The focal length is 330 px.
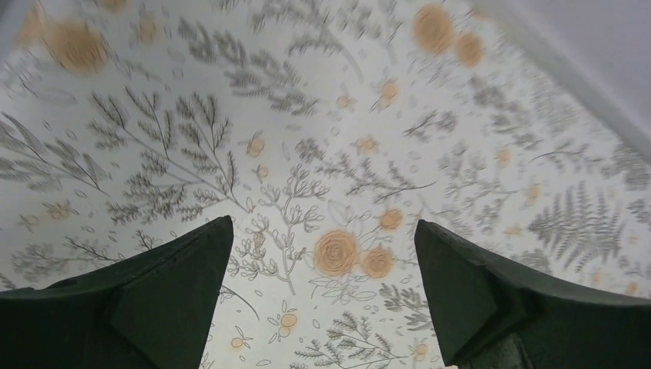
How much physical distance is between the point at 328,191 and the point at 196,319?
16.3 centimetres

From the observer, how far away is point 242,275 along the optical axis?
24.9cm

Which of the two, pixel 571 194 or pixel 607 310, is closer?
pixel 607 310

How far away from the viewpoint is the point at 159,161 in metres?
0.221

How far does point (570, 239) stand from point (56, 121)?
1.562ft

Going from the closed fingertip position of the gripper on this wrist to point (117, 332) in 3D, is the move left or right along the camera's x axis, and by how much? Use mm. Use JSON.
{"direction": "left", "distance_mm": 43}

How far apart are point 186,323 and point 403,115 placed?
228 mm

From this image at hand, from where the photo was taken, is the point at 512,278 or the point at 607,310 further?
the point at 512,278

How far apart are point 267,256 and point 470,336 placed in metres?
0.182

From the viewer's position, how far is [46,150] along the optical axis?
20.0 centimetres

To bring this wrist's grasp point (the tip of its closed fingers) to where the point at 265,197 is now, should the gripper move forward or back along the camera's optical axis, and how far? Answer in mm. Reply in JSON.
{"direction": "forward", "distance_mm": 98}

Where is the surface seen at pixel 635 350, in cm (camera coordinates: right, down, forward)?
(4.5, 2.4, 4.8)

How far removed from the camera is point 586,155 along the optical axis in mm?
355

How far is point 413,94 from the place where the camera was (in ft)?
0.907

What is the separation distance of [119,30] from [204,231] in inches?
6.46

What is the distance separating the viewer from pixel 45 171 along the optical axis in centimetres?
20.1

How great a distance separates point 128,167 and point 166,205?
34 millimetres

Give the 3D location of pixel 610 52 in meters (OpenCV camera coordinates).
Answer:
(0.268, -0.128, 0.309)

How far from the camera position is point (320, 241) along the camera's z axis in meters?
0.266

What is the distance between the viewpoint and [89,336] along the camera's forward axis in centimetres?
6.2

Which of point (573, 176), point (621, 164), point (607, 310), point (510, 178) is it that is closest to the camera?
point (607, 310)

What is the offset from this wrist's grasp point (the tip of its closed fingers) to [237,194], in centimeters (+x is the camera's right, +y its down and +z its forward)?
(-6.3, -1.4, 9.1)

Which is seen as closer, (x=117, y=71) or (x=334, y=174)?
(x=117, y=71)

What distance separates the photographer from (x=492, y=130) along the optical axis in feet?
1.012

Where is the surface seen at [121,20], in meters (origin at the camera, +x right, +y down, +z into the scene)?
(-0.128, -0.105, 0.204)

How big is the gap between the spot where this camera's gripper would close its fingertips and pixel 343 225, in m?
0.123

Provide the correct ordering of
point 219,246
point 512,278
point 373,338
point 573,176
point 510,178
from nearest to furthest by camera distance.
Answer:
point 512,278 < point 219,246 < point 373,338 < point 510,178 < point 573,176
